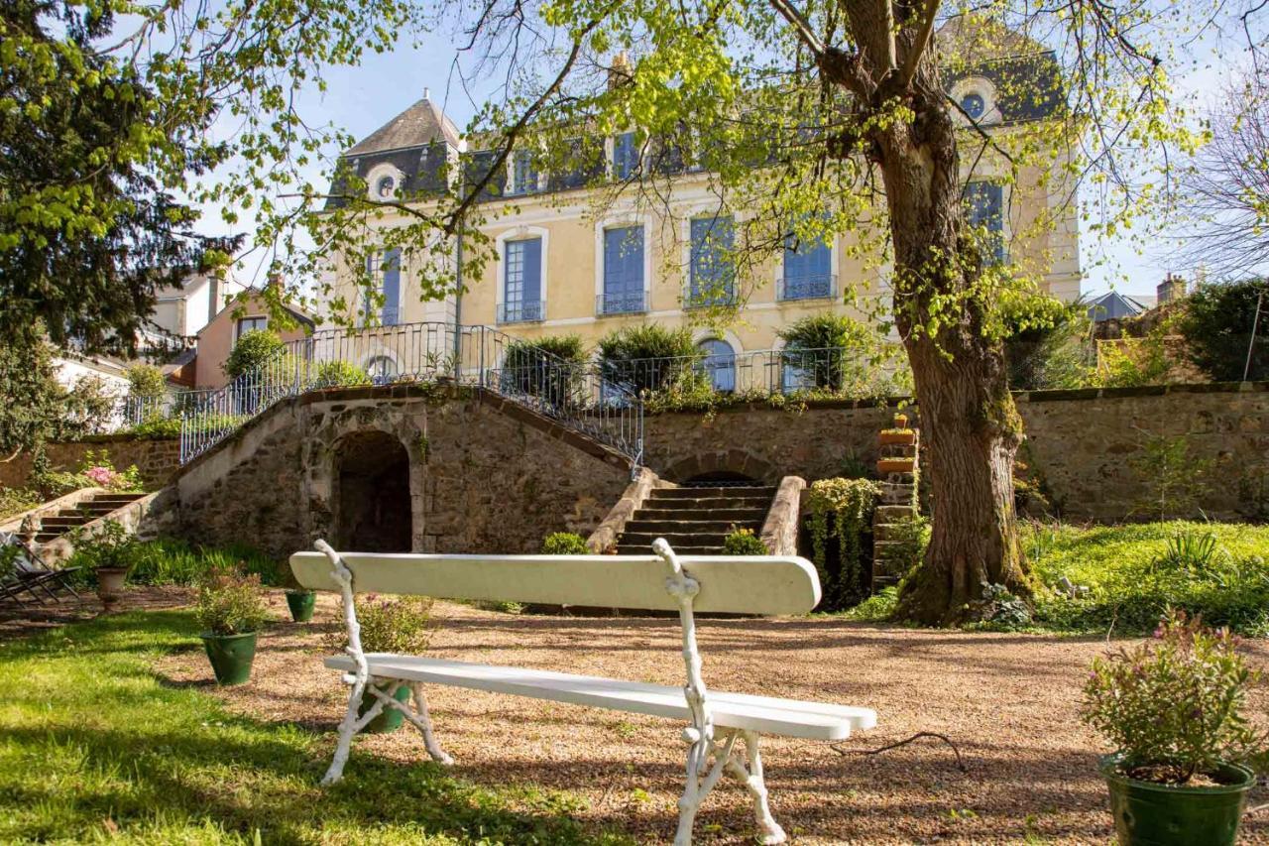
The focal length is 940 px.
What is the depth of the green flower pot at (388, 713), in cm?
393.9
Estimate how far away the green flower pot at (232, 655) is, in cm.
496.5
